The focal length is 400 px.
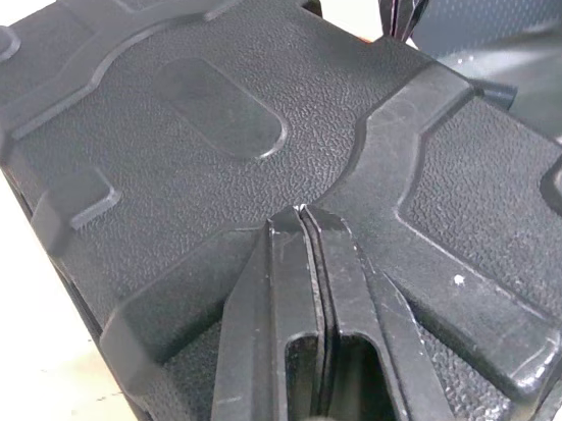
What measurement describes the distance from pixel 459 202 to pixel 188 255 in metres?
0.08

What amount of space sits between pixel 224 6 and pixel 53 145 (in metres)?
0.09

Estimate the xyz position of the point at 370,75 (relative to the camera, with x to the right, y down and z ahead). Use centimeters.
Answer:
(3.1, -4.6, 13.7)

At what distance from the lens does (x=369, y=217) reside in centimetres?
12.1

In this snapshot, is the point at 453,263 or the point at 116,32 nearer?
the point at 453,263

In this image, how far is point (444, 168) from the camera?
0.13 metres

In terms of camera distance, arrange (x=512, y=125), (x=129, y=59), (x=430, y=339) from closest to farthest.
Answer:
(x=430, y=339) < (x=512, y=125) < (x=129, y=59)

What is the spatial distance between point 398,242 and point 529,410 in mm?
48

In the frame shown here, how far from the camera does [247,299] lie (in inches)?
2.77

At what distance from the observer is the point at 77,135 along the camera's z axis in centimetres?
13.8

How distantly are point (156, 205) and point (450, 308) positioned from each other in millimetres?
95

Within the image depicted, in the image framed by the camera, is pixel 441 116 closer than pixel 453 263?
No

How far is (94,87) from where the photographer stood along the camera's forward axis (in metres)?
0.15

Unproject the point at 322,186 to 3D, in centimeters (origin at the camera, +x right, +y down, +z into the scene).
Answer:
(1.4, -0.8, 13.2)

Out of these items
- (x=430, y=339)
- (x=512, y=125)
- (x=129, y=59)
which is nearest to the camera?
(x=430, y=339)

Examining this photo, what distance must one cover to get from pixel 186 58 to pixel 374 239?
0.10 metres

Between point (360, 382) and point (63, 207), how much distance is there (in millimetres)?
121

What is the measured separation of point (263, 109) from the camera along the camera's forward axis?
0.13 m

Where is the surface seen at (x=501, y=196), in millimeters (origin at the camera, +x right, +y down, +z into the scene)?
(66, -4, 122)

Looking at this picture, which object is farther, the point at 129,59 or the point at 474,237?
the point at 129,59

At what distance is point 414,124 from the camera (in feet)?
0.46

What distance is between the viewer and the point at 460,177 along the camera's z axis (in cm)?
12.9

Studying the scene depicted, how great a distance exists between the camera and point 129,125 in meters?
0.14
